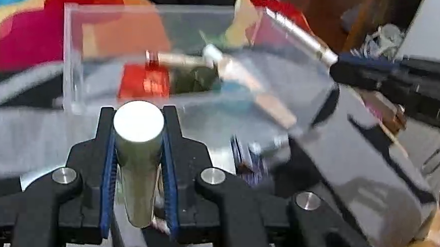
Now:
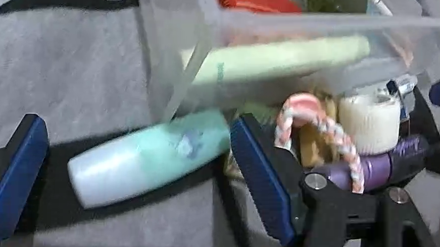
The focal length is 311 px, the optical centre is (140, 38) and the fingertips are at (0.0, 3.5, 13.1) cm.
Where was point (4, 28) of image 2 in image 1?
out of view
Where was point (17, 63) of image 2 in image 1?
out of view
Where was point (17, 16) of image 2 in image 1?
out of view
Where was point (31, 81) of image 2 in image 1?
[5, 146]
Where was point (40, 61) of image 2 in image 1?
[10, 137]
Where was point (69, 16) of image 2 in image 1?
[29, 113]
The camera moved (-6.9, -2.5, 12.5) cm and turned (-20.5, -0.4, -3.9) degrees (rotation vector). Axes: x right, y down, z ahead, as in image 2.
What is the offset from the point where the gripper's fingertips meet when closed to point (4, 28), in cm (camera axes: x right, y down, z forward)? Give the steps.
In image 1: out of view, so can't triangulate
Estimated depth ~ 15.1 cm
Right of the camera ~ -7.1 cm
Down from the camera ~ -0.5 cm
From the fingertips = (right, down, depth) - fingertips = (-7.1, -0.5, 15.1) - (0.0, 3.5, 13.1) = (-7.1, -4.0, 2.0) cm
Would the fingertips close on that exact spot? no
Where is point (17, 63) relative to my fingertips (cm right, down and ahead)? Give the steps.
In image 1: out of view, so can't triangulate
Estimated depth ~ 14.3 cm
Right of the camera ~ -6.0 cm
Down from the camera ~ 1.2 cm
From the fingertips = (right, down, depth) - fingertips = (-6.0, 1.2, 14.3) - (0.0, 3.5, 13.1) = (-6.0, -2.3, 1.2) cm
Would the fingertips close on that exact spot? no
